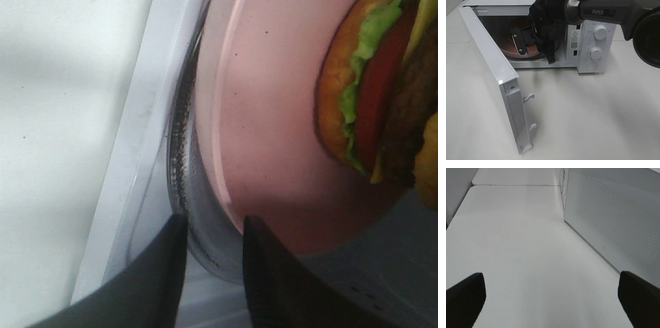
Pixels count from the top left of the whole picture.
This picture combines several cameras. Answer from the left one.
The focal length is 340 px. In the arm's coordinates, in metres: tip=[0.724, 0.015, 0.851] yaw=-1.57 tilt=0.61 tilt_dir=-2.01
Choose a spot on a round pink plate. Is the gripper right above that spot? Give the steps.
Round pink plate: at (273, 136)
Where the gripper would land: (159, 167)
Offset right in the picture ≈ 0.060 m
Offset up in the picture ≈ 0.000 m
Picture right, in the arm's axes = (cos(yaw), sin(yaw)) = (cos(-1.57), sin(-1.57)) = (0.001, -1.000)
Picture up, in the arm's axes = (-sin(yaw), cos(yaw)) = (1.000, 0.001)
Move = offset right * picture right + offset up * picture up = 0.060 * (0.001, -1.000) + 0.000 * (1.000, 0.001) = (0.000, -0.060) m
New position = tip + move = (0.724, 0.015) + (0.000, -0.060) = (0.724, -0.045) m
Length of the move = sqrt(0.000^2 + (-0.060)^2) = 0.060 m
Lined up (within 0.02 m)? 0.060 >= 0.02, so no
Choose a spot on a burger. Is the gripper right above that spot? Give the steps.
Burger: at (373, 103)
Where the gripper would land: (159, 167)
Offset right in the picture ≈ 0.085 m
Offset up in the picture ≈ 0.027 m
Picture right, in the arm's axes = (cos(yaw), sin(yaw)) = (cos(-1.57), sin(-1.57)) = (0.001, -1.000)
Picture up, in the arm's axes = (-sin(yaw), cos(yaw)) = (1.000, 0.001)
Move = offset right * picture right + offset up * picture up = 0.085 * (0.001, -1.000) + 0.027 * (1.000, 0.001) = (0.027, -0.085) m
New position = tip + move = (0.724, 0.015) + (0.027, -0.085) = (0.751, -0.070) m
Length of the move = sqrt(0.027^2 + (-0.085)^2) = 0.089 m
Lined up (within 0.02 m)? 0.089 >= 0.02, so no
